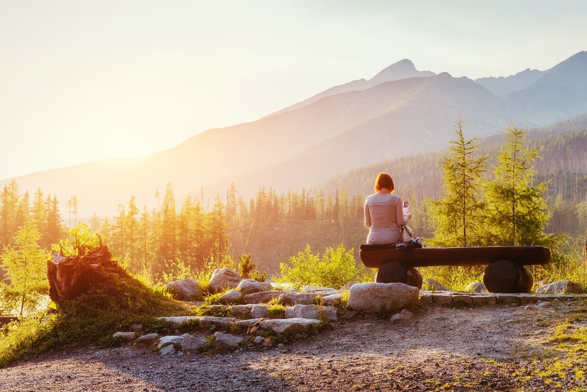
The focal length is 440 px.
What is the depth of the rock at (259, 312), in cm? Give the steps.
Edges: (250, 311), (269, 311)
Real size ≈ 32.7 cm
Size in the image = 269 − 250 = 19 px
Depth = focal length × real size ÷ size in the image = 440 × 32.7 ÷ 19 = 757.3 cm
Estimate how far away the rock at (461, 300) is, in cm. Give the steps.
Edges: (452, 300), (472, 300)
Real size ≈ 36.2 cm
Size in the image = 472 − 452 = 20 px
Depth = focal length × real size ÷ size in the image = 440 × 36.2 ÷ 20 = 796.4 cm
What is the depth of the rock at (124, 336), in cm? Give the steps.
Edges: (112, 336), (136, 336)
Real size ≈ 38.6 cm
Size in the image = 136 − 112 = 24 px
Depth = focal length × real size ÷ size in the image = 440 × 38.6 ÷ 24 = 707.7 cm
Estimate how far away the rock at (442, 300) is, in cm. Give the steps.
Edges: (432, 299), (452, 300)
Real size ≈ 36.4 cm
Size in the image = √((452 − 432)² + (300 − 299)²) = 20 px
Depth = focal length × real size ÷ size in the image = 440 × 36.4 ÷ 20 = 800.8 cm
